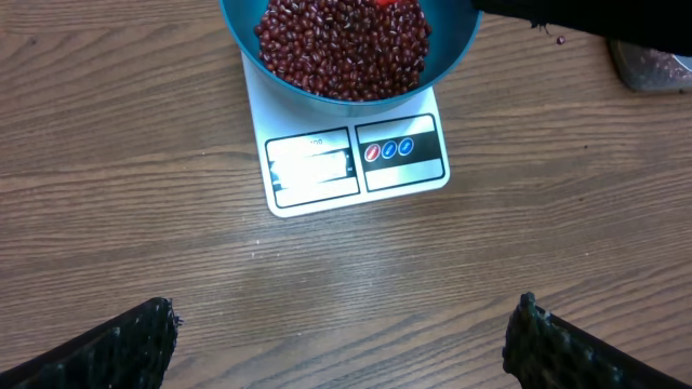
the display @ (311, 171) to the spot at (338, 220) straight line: 0.048 m.
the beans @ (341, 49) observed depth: 0.260 m.
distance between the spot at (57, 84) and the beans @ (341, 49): 0.243 m.
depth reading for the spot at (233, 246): 0.285 m.
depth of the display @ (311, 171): 0.283 m.
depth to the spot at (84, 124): 0.290 m.
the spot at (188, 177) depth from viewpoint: 0.291 m.
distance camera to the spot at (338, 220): 0.296 m.
